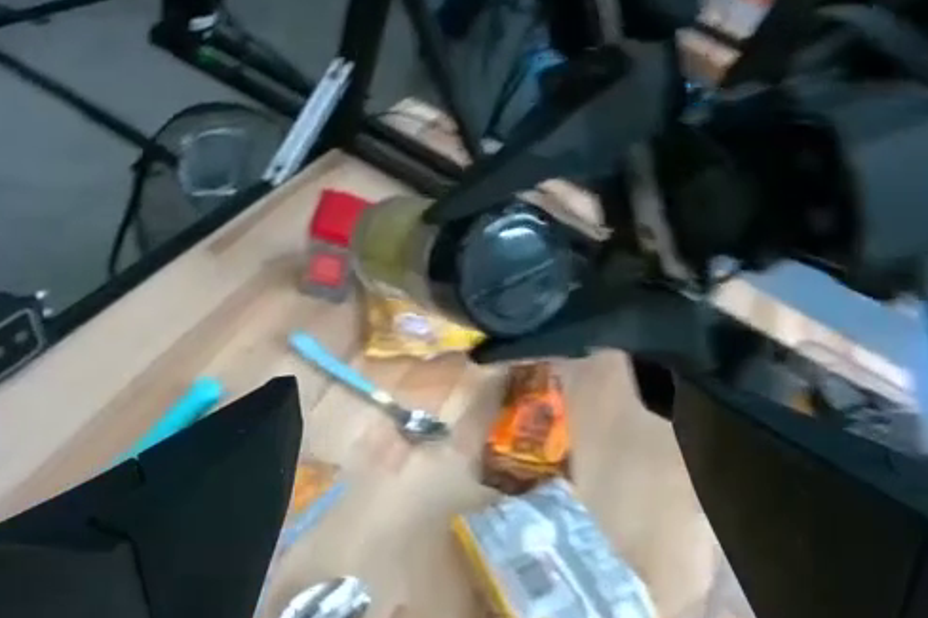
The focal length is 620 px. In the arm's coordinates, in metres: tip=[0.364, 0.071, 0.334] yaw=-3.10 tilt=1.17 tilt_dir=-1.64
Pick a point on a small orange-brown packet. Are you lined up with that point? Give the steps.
Small orange-brown packet: at (525, 459)
Where the gripper would land if lowered straight down: below the picture
Error right in the picture ~ 0.148 m
Error up in the picture ~ 0.216 m
Picture right, in the arm's axes = (cos(yaw), sin(yaw)) = (cos(-3.10), sin(-3.10)) = (-0.999, -0.042)
Picture up, in the arm's axes = (-sin(yaw), cos(yaw)) = (0.042, -0.999)
Move = error right * picture right + error up * picture up = 0.148 * (-0.999, -0.042) + 0.216 * (0.042, -0.999) = (-0.139, -0.222) m
Target = tip + move = (0.364, 0.071) + (-0.139, -0.222) = (0.225, -0.151) m
Distance to move = sqrt((-0.139)**2 + (-0.222)**2) = 0.262 m
Lined up (within 0.02 m)? 0.262 >= 0.02, so no
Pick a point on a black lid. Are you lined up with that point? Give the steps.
Black lid: at (512, 261)
Where the gripper would land if lowered straight down: below the picture
Error right in the picture ~ 0.018 m
Error up in the picture ~ 0.083 m
Picture right, in the arm's axes = (cos(yaw), sin(yaw)) = (cos(-3.10), sin(-3.10)) = (-0.999, -0.042)
Picture up, in the arm's axes = (-sin(yaw), cos(yaw)) = (0.042, -0.999)
Move = error right * picture right + error up * picture up = 0.018 * (-0.999, -0.042) + 0.083 * (0.042, -0.999) = (-0.014, -0.084) m
Target = tip + move = (0.364, 0.071) + (-0.014, -0.084) = (0.350, -0.013) m
Distance to move = sqrt((-0.014)**2 + (-0.084)**2) = 0.085 m
Lined up (within 0.02 m)? 0.085 >= 0.02, so no
